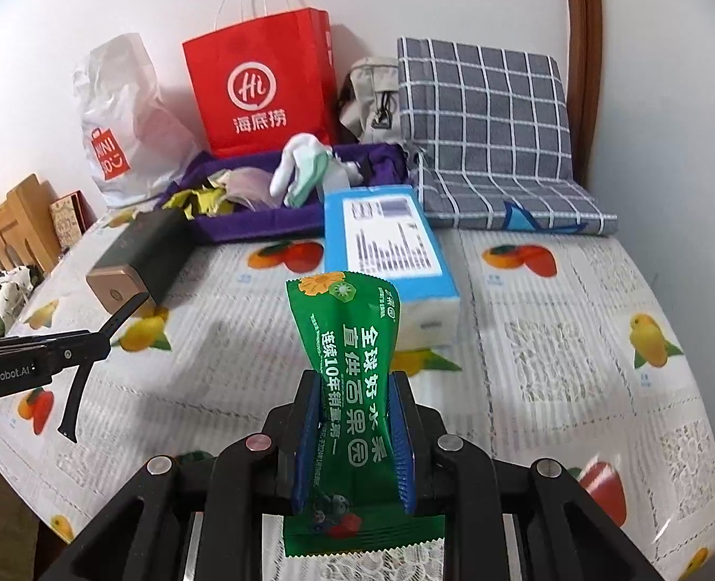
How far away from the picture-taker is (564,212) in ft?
1.059

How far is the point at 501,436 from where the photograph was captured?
0.185 metres

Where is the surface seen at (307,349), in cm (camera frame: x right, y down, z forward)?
(-2.0, 2.3, 12.8)

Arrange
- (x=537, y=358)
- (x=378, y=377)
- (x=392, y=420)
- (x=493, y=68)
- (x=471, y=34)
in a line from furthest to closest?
(x=471, y=34)
(x=493, y=68)
(x=537, y=358)
(x=378, y=377)
(x=392, y=420)

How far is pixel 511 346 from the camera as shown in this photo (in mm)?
235

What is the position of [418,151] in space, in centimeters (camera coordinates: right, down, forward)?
(8.3, -19.0, 41.5)

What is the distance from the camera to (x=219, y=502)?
0.053m

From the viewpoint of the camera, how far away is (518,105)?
390mm

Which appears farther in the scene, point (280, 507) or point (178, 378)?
point (178, 378)

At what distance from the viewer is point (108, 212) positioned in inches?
20.84

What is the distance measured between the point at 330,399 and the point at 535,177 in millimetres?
463

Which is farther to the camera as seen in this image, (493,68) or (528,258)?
(493,68)

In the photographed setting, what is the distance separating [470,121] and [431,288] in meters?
0.322

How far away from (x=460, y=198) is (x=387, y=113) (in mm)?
214

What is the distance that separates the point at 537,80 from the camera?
373 millimetres

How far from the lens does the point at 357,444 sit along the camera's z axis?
10.4 cm

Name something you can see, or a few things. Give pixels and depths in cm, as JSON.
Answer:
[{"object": "green packet", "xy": [353, 356], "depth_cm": 12.5}]

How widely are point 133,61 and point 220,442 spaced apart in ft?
1.873
